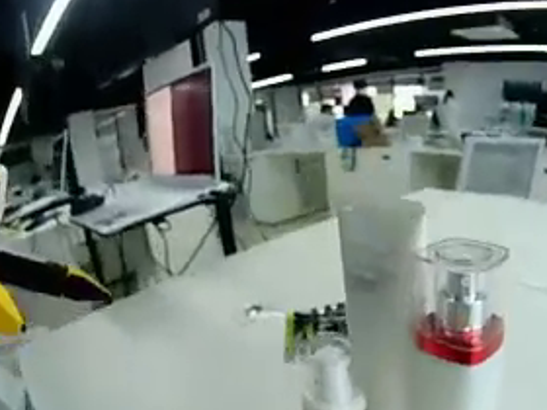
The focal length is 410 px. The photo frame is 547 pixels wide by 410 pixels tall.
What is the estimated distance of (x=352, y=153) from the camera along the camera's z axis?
123.09 inches

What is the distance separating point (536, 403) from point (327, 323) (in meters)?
0.252

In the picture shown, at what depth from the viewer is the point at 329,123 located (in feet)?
11.355

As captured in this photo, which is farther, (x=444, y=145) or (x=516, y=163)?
(x=444, y=145)

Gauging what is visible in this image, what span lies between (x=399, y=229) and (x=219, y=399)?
0.255 metres

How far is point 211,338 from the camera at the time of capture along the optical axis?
0.472m

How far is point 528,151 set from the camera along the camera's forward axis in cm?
170.7

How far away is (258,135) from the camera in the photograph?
4.740m

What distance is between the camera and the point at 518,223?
31.47 inches

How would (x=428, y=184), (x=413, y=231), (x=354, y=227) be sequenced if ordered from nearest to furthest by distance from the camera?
1. (x=413, y=231)
2. (x=354, y=227)
3. (x=428, y=184)

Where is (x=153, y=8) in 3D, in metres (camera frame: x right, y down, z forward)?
(-0.242, -0.411, 0.749)

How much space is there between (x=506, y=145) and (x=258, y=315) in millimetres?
1678

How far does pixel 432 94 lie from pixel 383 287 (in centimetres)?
591.9

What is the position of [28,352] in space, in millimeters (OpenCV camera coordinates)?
(-372, 193, 509)

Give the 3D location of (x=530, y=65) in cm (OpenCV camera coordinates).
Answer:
(347.7, -222.7, 482.8)

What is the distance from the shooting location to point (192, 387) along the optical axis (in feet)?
1.228

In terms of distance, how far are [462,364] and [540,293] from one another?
1.325ft

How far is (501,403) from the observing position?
0.276 meters

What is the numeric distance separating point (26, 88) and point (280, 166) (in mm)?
2841

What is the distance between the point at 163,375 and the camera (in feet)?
1.319

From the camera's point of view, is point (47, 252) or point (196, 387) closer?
point (196, 387)

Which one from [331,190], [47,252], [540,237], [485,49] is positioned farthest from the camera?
[485,49]
